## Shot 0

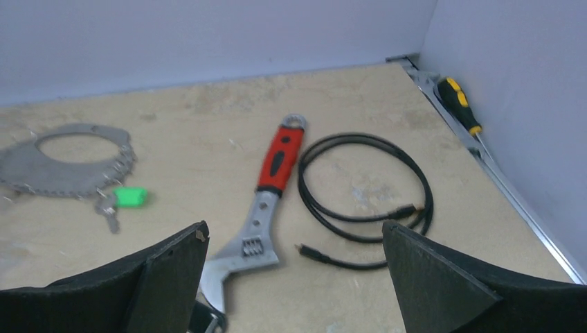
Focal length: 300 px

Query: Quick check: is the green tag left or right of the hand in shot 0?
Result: Left
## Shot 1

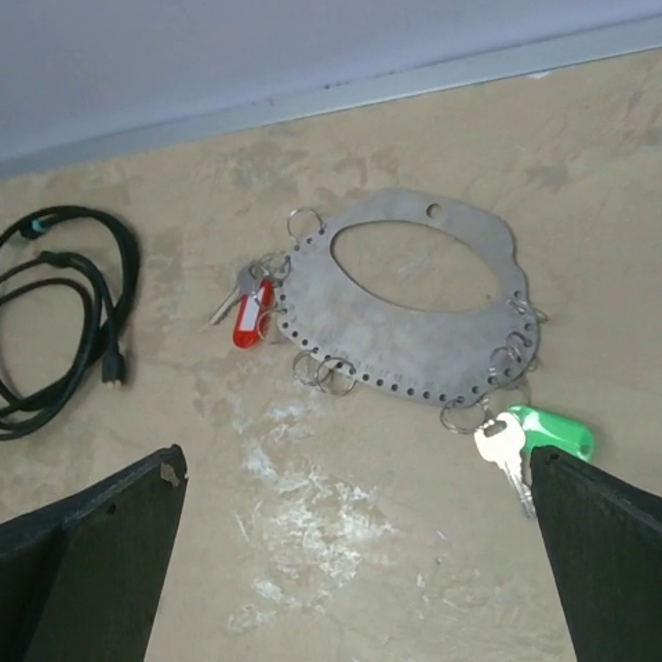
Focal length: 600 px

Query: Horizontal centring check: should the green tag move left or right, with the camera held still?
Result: Left
